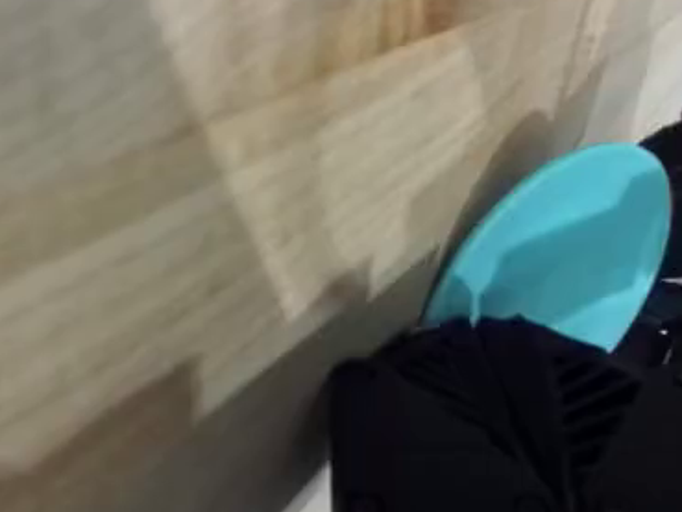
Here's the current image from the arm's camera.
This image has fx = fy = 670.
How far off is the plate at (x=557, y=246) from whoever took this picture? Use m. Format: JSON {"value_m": 0.207}
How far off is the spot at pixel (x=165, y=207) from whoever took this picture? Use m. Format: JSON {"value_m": 0.084}
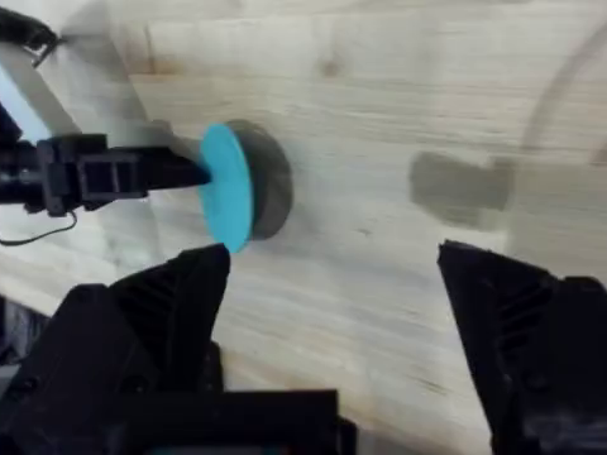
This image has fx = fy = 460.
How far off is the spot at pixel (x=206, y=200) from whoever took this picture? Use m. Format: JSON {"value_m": 0.454}
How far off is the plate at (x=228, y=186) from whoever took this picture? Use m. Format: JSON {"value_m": 0.411}
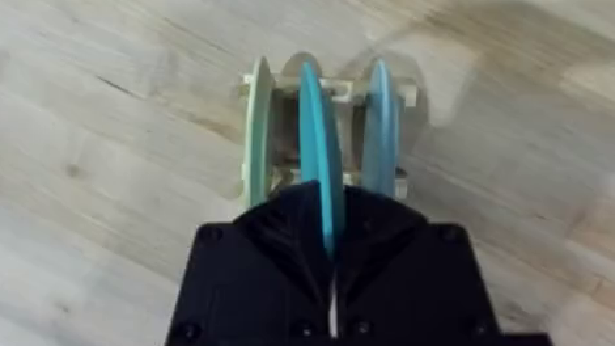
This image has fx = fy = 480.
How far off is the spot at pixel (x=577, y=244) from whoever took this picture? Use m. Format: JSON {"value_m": 0.350}
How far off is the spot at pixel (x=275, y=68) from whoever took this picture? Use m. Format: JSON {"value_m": 0.362}
